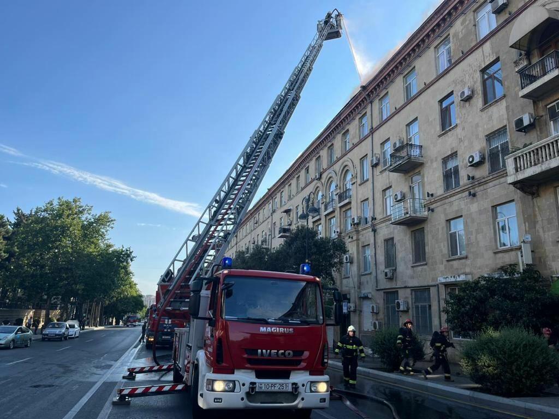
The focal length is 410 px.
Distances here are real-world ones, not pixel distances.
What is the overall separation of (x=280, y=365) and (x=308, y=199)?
1854cm

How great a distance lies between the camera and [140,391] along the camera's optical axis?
7.73 m

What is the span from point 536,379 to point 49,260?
45.4m

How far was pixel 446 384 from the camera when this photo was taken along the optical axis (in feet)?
36.9

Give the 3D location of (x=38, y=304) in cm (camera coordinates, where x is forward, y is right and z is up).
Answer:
(5231, -3048, -1205)

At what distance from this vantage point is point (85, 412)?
24.7 ft

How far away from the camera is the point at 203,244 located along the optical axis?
15.4 m

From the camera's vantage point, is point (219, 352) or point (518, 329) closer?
point (219, 352)

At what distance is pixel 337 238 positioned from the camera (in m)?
26.0

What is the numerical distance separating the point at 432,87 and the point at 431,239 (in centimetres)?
783

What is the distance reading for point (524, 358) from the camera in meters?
9.05

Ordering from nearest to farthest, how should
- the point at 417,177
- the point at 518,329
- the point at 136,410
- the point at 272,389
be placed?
1. the point at 272,389
2. the point at 136,410
3. the point at 518,329
4. the point at 417,177

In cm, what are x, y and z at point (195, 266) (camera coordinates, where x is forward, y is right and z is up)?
(1480, -302, -204)

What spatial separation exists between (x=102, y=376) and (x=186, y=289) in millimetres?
3595

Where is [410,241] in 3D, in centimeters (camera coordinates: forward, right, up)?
(2156, 682, -169)

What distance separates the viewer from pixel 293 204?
4044 cm

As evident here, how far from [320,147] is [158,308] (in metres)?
22.8

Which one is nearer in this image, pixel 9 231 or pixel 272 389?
pixel 272 389

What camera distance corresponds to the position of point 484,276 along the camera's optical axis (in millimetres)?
14484

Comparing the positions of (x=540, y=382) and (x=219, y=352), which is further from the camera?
(x=540, y=382)

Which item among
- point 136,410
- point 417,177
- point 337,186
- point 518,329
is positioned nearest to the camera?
point 136,410

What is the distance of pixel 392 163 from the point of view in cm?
2223

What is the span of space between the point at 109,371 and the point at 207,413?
845 cm
